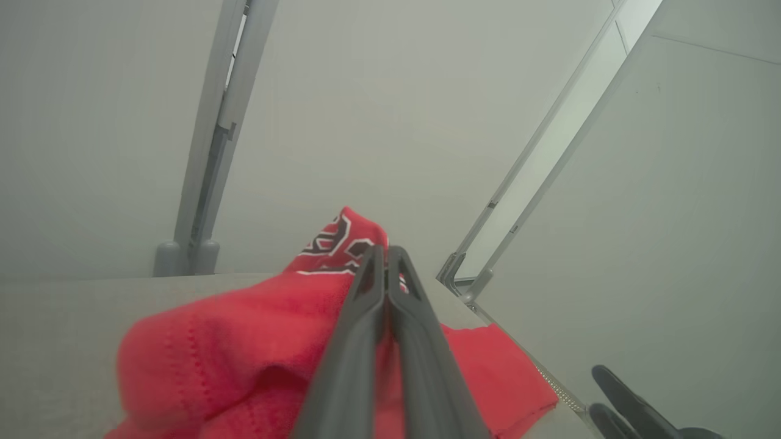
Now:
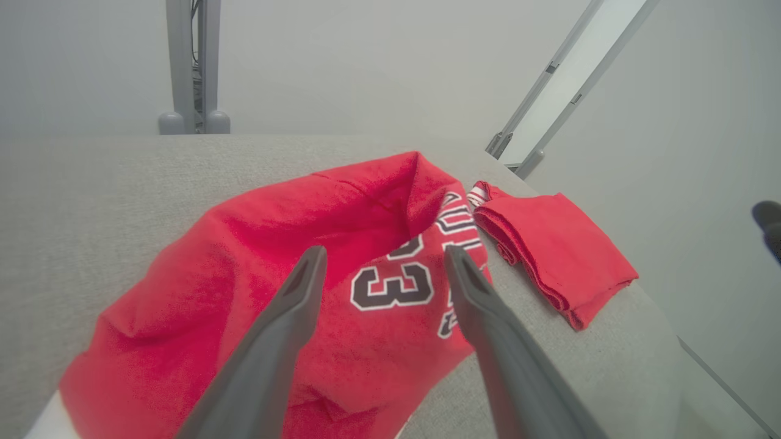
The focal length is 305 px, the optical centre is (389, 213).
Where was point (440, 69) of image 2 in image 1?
[400, 206]
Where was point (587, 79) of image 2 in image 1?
[521, 213]
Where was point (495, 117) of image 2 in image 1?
[450, 241]
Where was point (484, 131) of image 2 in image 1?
[440, 252]
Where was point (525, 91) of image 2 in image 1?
[473, 220]
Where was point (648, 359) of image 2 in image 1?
out of view
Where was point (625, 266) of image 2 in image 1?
[547, 391]
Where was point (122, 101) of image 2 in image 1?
[127, 231]
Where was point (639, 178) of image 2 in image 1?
[573, 299]
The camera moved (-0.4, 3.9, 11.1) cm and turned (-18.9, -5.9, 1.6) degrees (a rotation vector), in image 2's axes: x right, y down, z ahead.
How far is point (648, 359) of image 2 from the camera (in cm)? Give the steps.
Same point in image 1: out of view, so can't triangulate
Depth by eye ≈ 29.7 cm
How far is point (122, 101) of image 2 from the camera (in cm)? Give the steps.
Same point in image 1: (127, 231)
Lens distortion: too large to triangulate
Depth by eye ≈ 45.9 cm
